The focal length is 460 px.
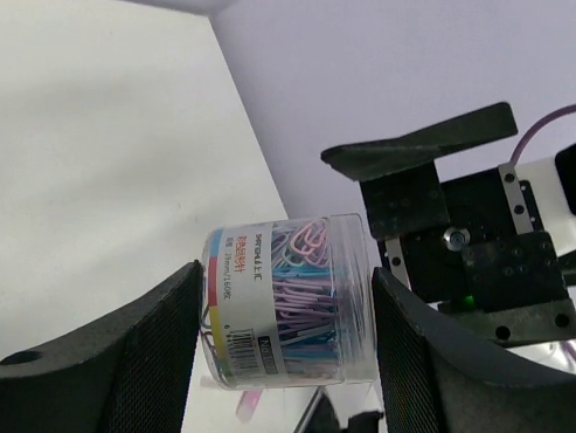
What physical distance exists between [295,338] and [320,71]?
0.77 m

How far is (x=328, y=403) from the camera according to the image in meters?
0.83

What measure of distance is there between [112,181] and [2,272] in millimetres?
172

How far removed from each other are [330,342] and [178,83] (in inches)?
26.07

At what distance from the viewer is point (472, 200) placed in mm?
276

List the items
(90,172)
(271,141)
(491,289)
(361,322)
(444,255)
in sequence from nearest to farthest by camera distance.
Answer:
(361,322), (491,289), (444,255), (90,172), (271,141)

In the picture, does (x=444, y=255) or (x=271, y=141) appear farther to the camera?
(x=271, y=141)

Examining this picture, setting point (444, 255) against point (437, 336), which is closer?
point (437, 336)

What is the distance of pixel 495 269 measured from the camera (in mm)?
251

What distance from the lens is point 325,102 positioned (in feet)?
2.80

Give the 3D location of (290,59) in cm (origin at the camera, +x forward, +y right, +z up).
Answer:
(85.4, 0.5, 29.3)

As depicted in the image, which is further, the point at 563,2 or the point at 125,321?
the point at 563,2

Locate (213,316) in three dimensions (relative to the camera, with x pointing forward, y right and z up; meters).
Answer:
(0.132, -0.021, -0.029)

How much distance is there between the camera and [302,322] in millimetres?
128

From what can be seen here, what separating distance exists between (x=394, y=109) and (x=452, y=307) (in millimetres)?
604

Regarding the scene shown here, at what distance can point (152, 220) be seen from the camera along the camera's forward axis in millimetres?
589

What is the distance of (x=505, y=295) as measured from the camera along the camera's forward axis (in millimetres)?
246

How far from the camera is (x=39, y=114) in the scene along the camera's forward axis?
486mm

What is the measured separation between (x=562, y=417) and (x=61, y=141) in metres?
0.54

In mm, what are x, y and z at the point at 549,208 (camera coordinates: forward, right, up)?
(263, 155, 5)

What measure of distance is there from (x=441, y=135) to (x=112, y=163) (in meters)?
0.43

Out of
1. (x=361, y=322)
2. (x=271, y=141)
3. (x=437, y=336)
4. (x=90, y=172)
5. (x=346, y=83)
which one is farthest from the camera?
(x=271, y=141)

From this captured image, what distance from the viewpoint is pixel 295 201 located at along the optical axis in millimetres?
936
